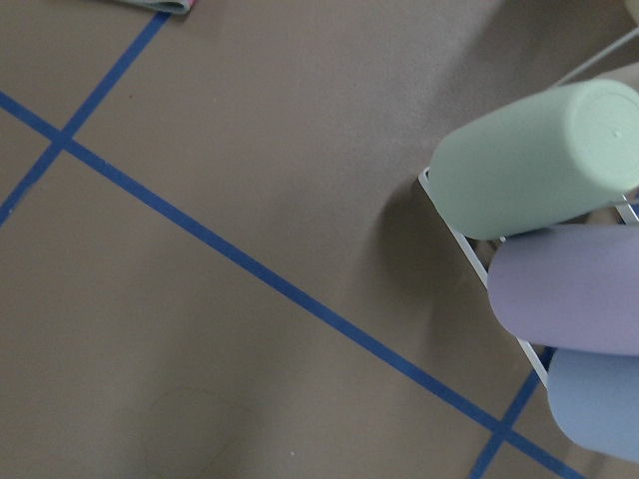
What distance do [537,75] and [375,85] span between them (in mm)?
134

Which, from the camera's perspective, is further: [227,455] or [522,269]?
[227,455]

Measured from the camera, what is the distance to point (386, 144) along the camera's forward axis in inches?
14.19

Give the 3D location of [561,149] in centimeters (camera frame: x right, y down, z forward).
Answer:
(10.9, -4.0, 20.8)

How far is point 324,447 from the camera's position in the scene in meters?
0.33

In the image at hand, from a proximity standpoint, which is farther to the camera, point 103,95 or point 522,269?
point 103,95

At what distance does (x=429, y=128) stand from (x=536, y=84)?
0.10 metres

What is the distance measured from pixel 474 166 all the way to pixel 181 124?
22.0 cm

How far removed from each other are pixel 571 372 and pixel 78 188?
35.6 cm

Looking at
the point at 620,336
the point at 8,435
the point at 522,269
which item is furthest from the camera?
the point at 8,435

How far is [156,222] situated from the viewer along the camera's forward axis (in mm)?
342

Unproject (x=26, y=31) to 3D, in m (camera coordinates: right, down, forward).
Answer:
(-0.225, -0.158, 0.351)

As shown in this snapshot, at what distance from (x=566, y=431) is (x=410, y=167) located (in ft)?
0.68

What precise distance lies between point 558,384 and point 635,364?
50 millimetres

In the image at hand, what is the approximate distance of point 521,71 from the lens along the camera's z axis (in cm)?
37.4

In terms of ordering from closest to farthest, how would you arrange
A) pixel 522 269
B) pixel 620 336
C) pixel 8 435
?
pixel 620 336
pixel 522 269
pixel 8 435

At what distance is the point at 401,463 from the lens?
33.6cm

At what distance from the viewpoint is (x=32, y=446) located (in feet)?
1.05

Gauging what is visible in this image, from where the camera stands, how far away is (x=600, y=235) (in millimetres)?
235

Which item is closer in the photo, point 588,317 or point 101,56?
point 588,317

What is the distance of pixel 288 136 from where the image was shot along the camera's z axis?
1.168ft

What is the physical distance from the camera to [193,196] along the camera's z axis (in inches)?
13.64

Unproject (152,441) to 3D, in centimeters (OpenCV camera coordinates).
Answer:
(-11.9, 14.5, 32.7)
